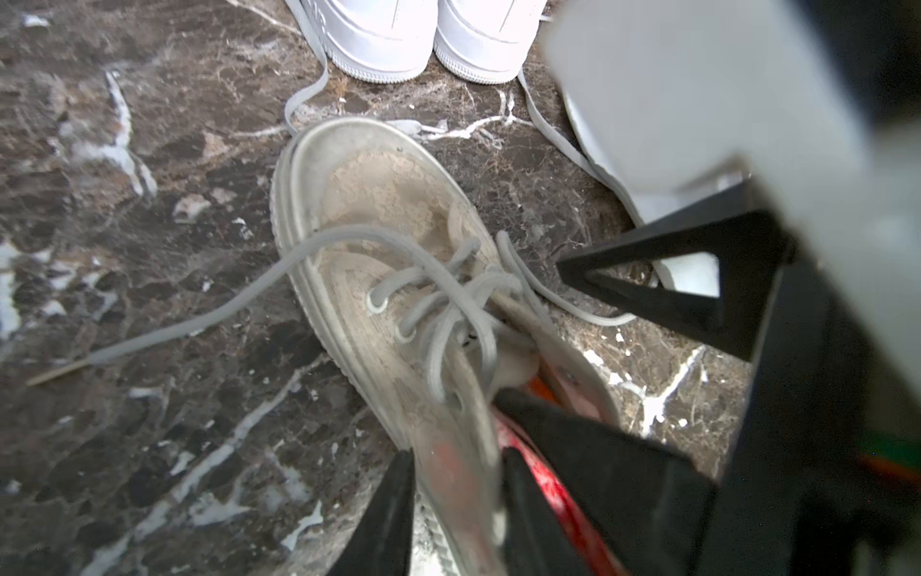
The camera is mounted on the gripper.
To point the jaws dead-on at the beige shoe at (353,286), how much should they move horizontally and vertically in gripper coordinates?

The in-plane displacement from the gripper axis to the beige shoe at (353,286) amounts to 37 millimeters left and 31 millimeters up.

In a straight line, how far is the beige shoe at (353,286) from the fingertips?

The beige shoe at (353,286) lies roughly 66 millimeters from the fingertips.

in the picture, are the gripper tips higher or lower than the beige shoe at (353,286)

In the picture, the gripper tips appear lower than the beige shoe at (353,286).

